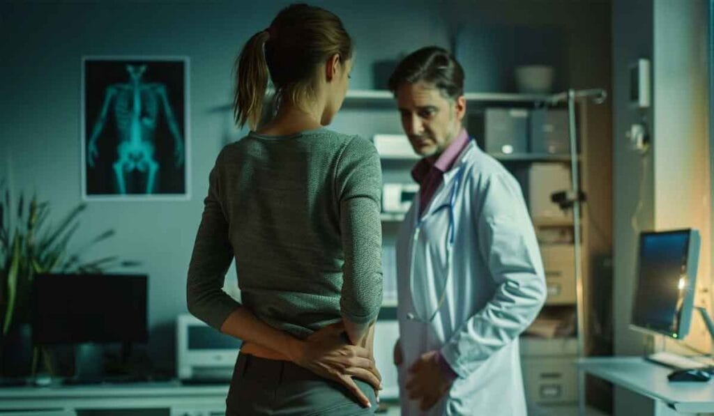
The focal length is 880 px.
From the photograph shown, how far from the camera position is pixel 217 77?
4.44m

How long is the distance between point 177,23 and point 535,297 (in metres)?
3.02

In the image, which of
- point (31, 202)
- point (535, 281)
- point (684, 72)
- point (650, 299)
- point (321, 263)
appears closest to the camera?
point (321, 263)

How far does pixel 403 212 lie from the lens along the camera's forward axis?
14.0ft

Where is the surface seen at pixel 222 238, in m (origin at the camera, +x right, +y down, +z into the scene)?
(-0.21, 0.05, 1.33)

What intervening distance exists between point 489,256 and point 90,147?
2936 mm

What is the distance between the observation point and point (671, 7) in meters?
3.62

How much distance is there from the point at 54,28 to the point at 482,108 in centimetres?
223

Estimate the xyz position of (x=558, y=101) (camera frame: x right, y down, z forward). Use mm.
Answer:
(1049, -555, 4559)

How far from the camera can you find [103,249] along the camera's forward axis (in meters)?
4.37

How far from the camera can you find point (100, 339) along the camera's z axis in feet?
13.1

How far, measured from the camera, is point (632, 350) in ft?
12.8

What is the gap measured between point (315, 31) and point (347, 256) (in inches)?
12.6

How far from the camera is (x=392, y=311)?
4.60 meters

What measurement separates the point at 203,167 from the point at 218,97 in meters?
0.36

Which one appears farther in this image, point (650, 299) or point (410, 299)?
point (650, 299)

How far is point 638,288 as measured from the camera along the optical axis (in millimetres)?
2934

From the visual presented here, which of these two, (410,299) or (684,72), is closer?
(410,299)

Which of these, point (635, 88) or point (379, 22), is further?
point (379, 22)

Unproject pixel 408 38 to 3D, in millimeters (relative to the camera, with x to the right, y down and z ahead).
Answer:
(269, -891, 4609)

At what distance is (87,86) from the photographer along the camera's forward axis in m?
4.39

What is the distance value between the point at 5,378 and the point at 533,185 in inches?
107

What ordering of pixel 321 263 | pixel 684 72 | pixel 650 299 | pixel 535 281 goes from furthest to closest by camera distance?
pixel 684 72 > pixel 650 299 > pixel 535 281 > pixel 321 263
